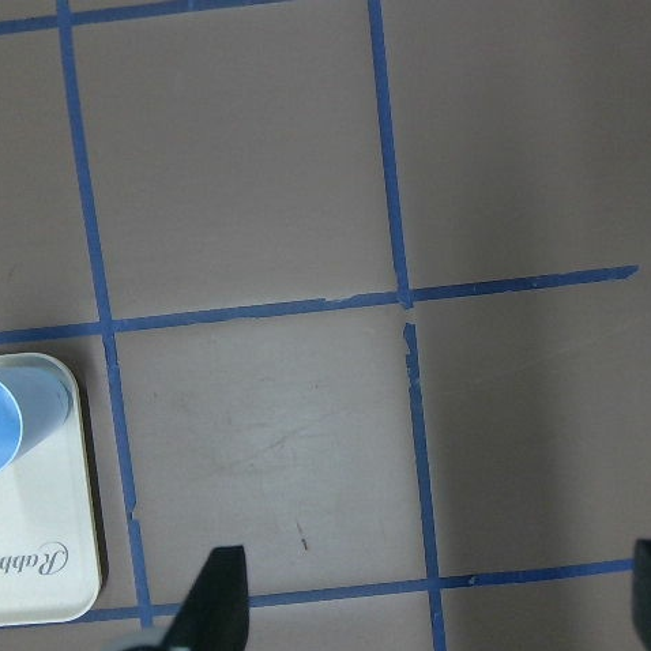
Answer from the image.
remaining fingertip advance to the IKEA cup at (34, 409)	28.6 centimeters
lateral correction for the IKEA cup at (34, 409)	Left
